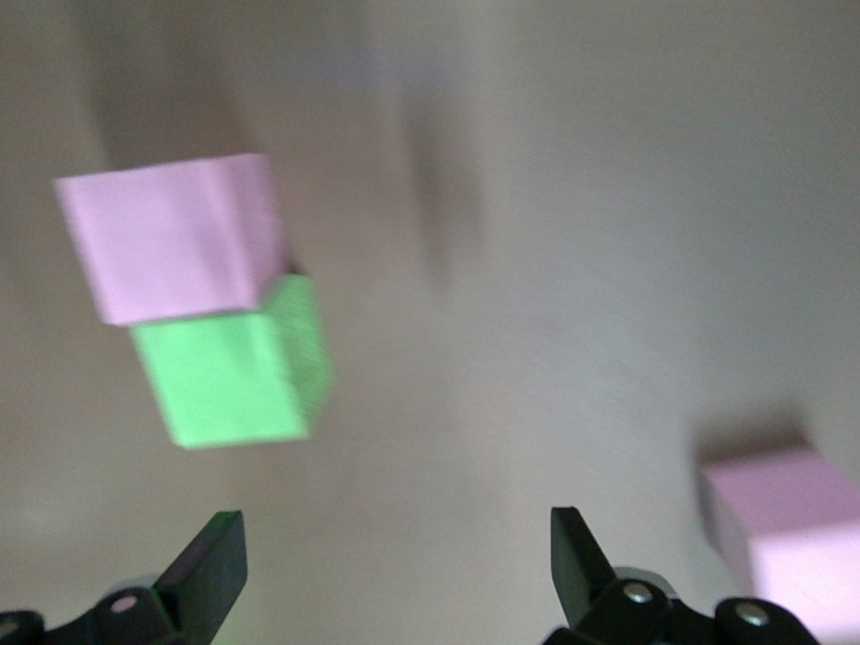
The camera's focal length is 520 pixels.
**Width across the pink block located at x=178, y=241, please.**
approx. 6.0 centimeters

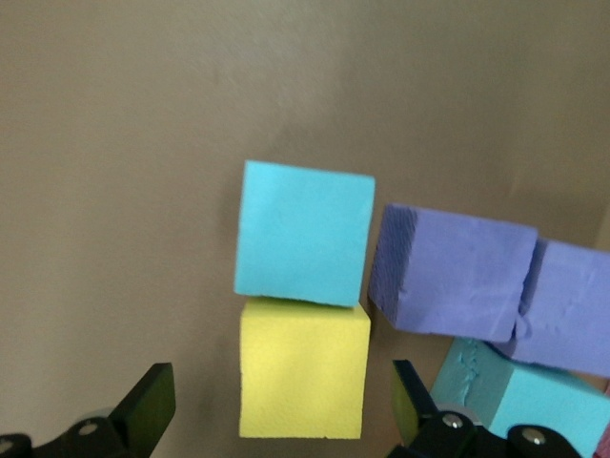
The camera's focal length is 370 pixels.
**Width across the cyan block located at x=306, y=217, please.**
approx. 5.7 centimeters

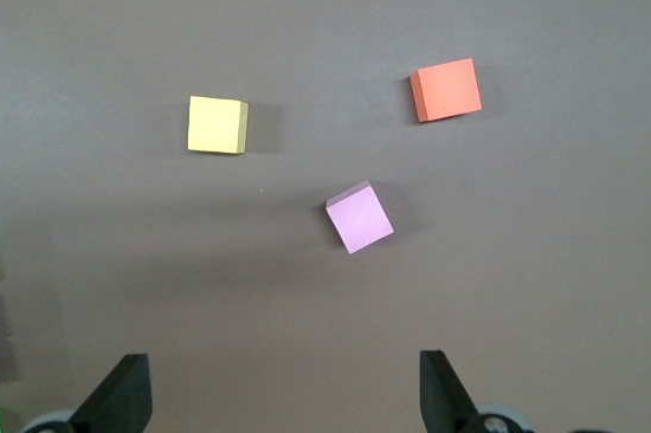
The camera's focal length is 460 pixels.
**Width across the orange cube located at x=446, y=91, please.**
approx. 6.9 centimeters

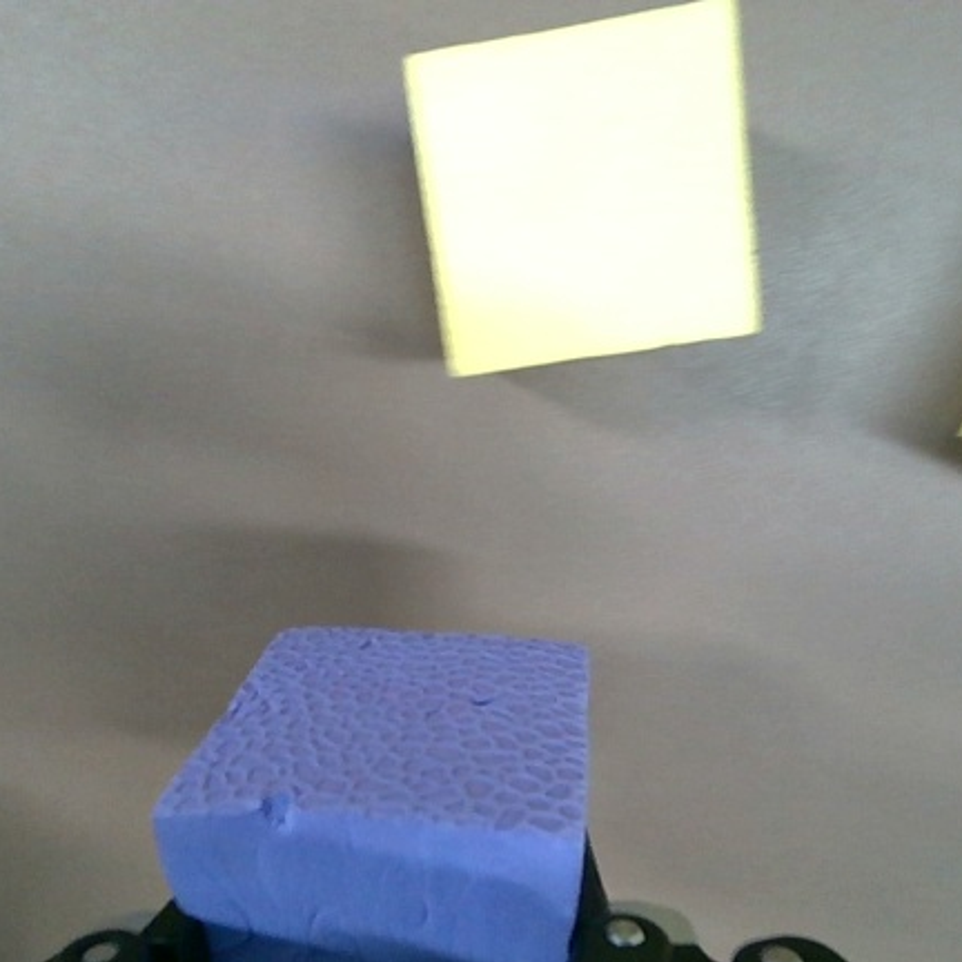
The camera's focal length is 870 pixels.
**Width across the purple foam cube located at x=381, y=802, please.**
approx. 5.5 centimeters

